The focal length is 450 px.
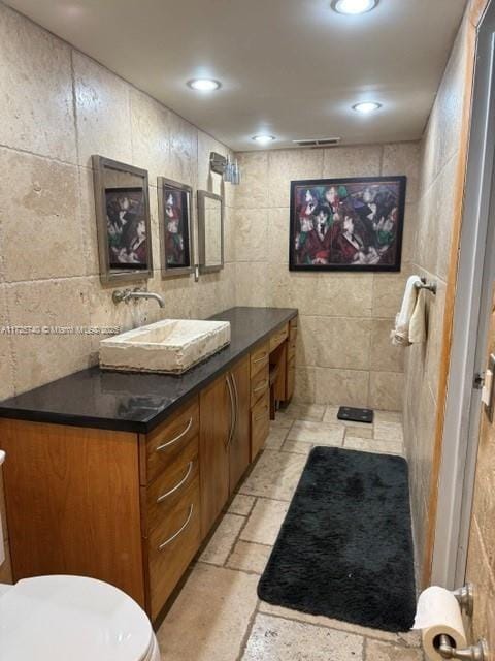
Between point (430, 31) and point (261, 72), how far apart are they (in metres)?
0.79

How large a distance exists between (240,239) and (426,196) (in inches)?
72.4

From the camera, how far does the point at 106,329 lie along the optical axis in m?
2.25

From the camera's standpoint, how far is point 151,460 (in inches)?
60.1

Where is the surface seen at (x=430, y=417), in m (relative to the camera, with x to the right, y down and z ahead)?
(0.79, 0.37, 1.91)

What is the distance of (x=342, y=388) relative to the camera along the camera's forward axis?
4199 millimetres

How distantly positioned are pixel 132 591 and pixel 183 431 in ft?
1.90

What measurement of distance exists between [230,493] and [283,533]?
1.17 feet

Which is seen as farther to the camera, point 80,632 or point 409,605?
point 409,605

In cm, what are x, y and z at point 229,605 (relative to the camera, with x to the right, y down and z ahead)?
(-8, 118, 192)

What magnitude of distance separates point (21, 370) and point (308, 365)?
9.55ft

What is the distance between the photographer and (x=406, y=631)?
177 cm

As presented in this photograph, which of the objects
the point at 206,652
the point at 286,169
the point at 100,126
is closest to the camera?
the point at 206,652

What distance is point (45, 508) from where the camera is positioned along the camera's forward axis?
1.63 metres

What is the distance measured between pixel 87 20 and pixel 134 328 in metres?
1.41

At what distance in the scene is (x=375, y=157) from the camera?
375 centimetres

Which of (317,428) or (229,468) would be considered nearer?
(229,468)

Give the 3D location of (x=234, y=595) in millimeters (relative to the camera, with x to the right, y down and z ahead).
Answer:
(-57, 1170, 1972)

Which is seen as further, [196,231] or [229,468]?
[196,231]

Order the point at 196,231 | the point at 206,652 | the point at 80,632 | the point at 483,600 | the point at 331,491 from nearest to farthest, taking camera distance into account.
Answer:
1. the point at 483,600
2. the point at 80,632
3. the point at 206,652
4. the point at 331,491
5. the point at 196,231

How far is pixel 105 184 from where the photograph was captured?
215 cm

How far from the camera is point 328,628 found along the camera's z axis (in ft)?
5.89

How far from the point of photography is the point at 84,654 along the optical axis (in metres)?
1.07
